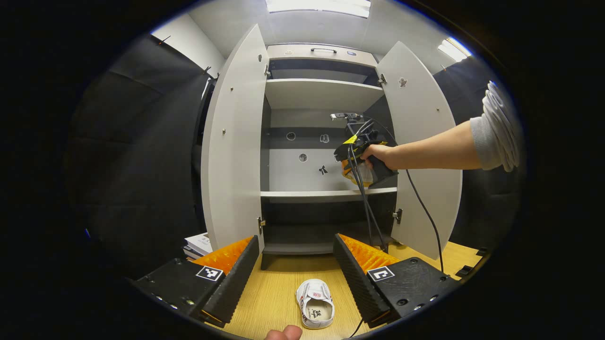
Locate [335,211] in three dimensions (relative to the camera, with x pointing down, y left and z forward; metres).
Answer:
(0.205, -0.157, 0.662)

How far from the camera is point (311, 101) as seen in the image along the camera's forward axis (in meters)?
0.60

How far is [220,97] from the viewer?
177mm

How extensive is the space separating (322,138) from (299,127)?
0.407 feet

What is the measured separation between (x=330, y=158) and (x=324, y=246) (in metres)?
0.45

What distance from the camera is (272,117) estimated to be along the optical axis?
690 millimetres

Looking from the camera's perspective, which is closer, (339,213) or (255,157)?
(255,157)

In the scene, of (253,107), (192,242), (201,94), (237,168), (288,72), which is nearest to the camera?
(237,168)

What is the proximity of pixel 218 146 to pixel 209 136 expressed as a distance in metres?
0.03

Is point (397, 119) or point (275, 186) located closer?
point (397, 119)

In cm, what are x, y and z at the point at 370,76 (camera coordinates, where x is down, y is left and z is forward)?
(-50.5, -32.0, 50.9)

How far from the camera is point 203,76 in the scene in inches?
29.24

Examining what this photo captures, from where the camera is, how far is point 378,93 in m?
0.47

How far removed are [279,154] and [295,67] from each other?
47.9 centimetres

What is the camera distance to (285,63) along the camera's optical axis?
1.590 feet

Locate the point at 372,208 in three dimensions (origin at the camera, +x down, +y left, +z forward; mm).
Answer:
(178, -315, 602)

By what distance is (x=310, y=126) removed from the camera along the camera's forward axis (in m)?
0.70

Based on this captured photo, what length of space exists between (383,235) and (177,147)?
1.12m

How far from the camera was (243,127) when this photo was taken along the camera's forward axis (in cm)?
28.8

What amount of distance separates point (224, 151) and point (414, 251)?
75.5cm

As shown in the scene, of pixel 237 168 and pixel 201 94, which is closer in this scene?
pixel 237 168

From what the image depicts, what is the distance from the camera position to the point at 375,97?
50.6cm

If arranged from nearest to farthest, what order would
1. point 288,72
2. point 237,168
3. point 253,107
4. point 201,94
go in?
point 237,168
point 253,107
point 288,72
point 201,94
